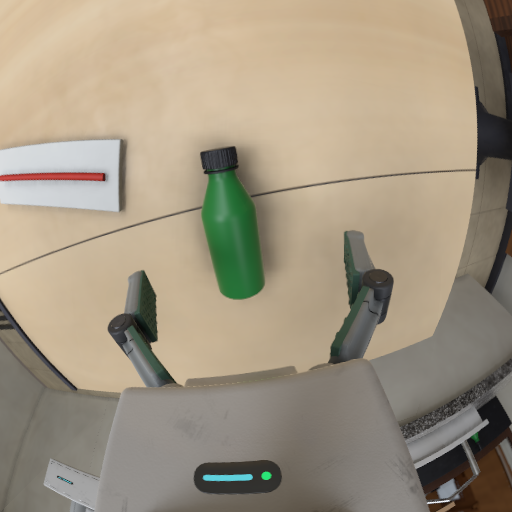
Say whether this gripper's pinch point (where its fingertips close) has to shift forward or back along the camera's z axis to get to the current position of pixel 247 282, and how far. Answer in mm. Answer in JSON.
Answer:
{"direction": "forward", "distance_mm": 44}

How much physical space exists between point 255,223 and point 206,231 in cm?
4.0

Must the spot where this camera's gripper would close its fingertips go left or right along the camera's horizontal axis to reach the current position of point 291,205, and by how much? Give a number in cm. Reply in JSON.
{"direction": "right", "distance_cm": 4.1}

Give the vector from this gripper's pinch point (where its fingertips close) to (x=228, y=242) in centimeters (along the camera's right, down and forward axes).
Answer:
(-1.3, -1.7, 2.3)

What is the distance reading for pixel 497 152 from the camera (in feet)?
2.148

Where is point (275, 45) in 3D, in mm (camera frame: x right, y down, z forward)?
(16, -177, 143)

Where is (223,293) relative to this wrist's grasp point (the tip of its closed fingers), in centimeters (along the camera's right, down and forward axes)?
(-2.2, 2.8, 5.6)

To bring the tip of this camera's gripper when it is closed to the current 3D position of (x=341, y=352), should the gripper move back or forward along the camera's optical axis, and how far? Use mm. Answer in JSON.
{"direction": "back", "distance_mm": 80}

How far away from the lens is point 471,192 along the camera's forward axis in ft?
0.711

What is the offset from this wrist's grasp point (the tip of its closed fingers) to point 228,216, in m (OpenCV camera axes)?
(-0.012, -0.036, 0.013)

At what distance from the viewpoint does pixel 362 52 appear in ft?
0.472

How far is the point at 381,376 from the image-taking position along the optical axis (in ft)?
3.169

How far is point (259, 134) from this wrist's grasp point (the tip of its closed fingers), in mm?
113

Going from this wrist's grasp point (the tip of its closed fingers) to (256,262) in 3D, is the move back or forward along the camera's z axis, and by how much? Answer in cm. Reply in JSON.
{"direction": "forward", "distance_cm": 4.3}

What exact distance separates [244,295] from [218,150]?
0.123 metres

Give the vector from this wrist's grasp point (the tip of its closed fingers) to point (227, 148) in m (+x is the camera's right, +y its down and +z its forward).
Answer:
(-0.012, -0.084, -0.001)

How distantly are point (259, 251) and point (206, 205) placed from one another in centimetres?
6.0

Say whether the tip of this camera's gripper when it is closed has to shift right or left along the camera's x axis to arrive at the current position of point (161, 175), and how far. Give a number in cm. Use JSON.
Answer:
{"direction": "left", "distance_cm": 7.7}

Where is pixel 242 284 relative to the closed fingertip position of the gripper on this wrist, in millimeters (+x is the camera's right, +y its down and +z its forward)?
(-4, 18, 44)

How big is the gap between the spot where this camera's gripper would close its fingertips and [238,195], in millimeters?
54
